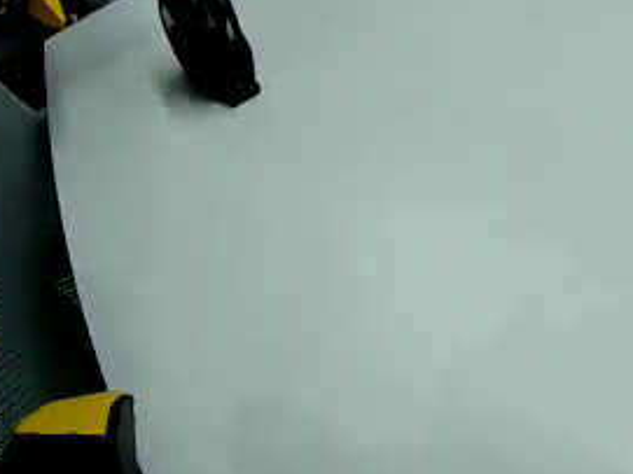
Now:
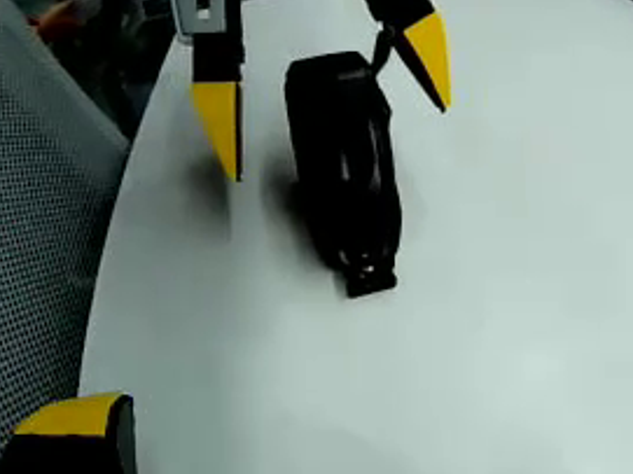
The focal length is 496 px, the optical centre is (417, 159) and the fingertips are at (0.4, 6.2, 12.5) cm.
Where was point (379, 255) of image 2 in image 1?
[244, 78]
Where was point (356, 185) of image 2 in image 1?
[218, 32]
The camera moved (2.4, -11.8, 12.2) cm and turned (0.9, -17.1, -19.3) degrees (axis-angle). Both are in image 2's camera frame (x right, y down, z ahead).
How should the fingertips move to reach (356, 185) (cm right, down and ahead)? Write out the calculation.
In image 1: (218, 32)
Lens distortion: too large to triangulate
Depth by eye ≈ 21.9 cm
Right of the camera = (x - centre x) × depth / focal length = (356 - 417) × 21.9 / 496 = -2.7 cm
Down from the camera = (y - centre y) × depth / focal length = (185 - 159) × 21.9 / 496 = 1.1 cm
Offset = (right, down, depth) - fingertips = (-2.7, 1.1, 21.9) - (0.4, 6.2, 12.5) = (-3.1, -5.1, 9.4) cm
Between the fingers? no
